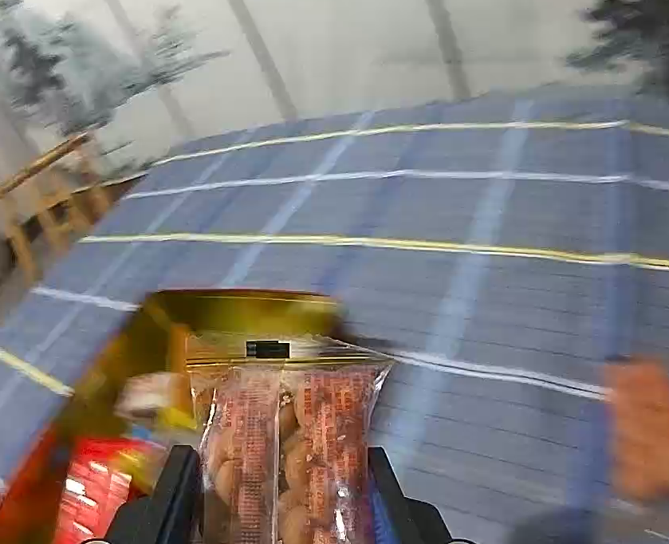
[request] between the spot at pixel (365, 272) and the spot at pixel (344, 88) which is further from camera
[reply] The spot at pixel (344, 88) is the farther one.
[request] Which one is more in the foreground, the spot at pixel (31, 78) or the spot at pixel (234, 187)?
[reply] Looks like the spot at pixel (234, 187).
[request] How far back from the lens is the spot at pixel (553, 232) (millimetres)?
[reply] It's about 343 mm away.
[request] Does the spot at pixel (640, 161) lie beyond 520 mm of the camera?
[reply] No
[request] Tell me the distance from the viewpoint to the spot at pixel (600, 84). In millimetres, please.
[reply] Close to 882 mm.
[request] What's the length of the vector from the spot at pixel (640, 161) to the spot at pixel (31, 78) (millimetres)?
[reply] About 2097 mm apart.
